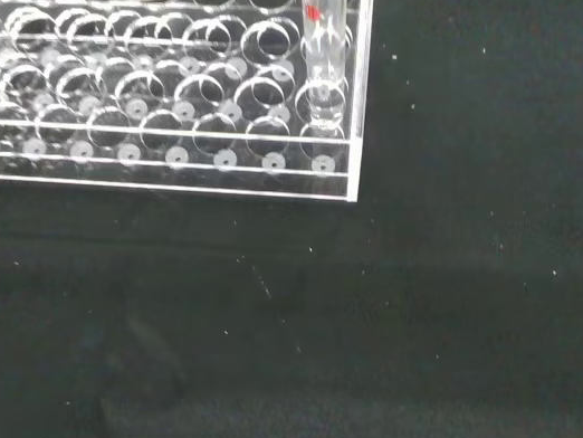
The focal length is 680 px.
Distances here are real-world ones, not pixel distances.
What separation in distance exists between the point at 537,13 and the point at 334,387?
21.3cm

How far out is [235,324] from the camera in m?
0.311

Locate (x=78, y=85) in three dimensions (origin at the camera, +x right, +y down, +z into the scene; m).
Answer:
(-0.108, -0.068, 0.349)

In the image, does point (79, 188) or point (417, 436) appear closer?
point (417, 436)

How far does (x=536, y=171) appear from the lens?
0.328 m

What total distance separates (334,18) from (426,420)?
0.171m

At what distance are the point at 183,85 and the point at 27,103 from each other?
0.080 metres

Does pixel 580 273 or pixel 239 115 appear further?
pixel 239 115

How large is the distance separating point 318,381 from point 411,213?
0.295ft

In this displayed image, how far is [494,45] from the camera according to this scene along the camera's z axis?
350mm

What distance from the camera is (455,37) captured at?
1.155ft

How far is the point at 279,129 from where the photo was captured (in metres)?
0.335

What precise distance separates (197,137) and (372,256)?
0.104m

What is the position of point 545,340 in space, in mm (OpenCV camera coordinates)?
(112, 54, 304)

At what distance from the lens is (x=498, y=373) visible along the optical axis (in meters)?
0.300

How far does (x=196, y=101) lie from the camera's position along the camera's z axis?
0.344 m

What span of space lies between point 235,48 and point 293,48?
30mm

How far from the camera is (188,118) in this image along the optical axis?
341 millimetres

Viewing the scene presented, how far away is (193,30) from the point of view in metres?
0.352

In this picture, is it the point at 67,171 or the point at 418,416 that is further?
the point at 67,171

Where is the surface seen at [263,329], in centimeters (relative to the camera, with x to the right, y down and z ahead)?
(-1.3, 5.1, 31.0)
